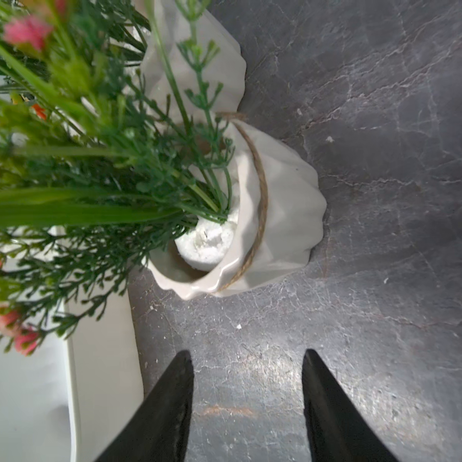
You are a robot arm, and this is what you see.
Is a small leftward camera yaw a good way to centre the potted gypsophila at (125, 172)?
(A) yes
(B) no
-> A
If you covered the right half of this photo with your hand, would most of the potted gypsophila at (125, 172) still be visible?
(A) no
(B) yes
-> B
